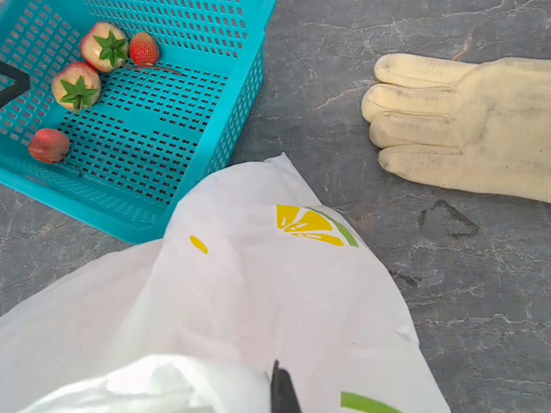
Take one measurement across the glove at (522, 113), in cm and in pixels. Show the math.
True span ≈ 12.9 cm
Edge pixels: (512, 195), (529, 59)
Apparent span = √((529 - 512)² + (195 - 59)²) = 137 px
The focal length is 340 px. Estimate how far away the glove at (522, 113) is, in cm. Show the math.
Distance from the camera = focal length × true span / apparent span = 340 × 12.9 / 137 = 32.0 cm
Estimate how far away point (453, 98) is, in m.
0.34
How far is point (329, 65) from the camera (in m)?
0.40
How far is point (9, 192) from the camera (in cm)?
46.6
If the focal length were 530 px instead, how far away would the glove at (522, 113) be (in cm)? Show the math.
Distance from the camera = focal length × true span / apparent span = 530 × 12.9 / 137 = 49.9 cm
